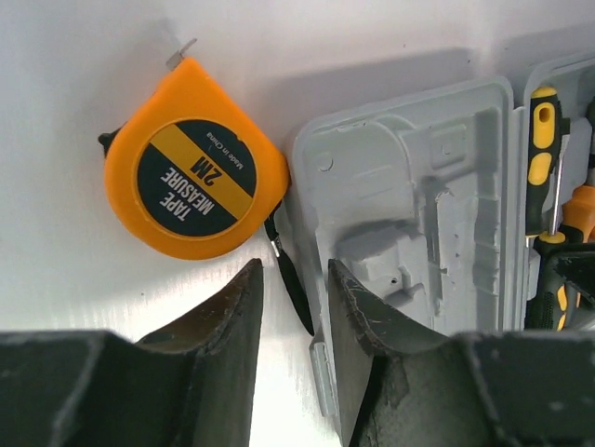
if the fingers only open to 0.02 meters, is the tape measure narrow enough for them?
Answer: no
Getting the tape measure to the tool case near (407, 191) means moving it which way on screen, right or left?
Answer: right
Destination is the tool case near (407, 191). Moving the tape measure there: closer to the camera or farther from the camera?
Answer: farther
